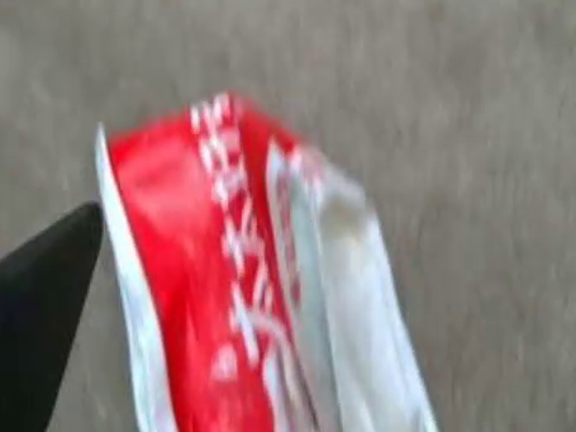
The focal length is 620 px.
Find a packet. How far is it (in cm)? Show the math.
Location: (271, 343)
Endpoints: (131, 372), (405, 327)
Span in the image = sqrt((405 - 131)^2 + (372 - 327)^2) = 278 px
Physical span ≈ 9.2 cm
Distance = focal length * physical span / span in the image = 620 * 9.2 / 278 = 20.5 cm
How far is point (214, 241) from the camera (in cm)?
21.8
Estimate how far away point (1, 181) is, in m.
0.239
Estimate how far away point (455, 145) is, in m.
0.259
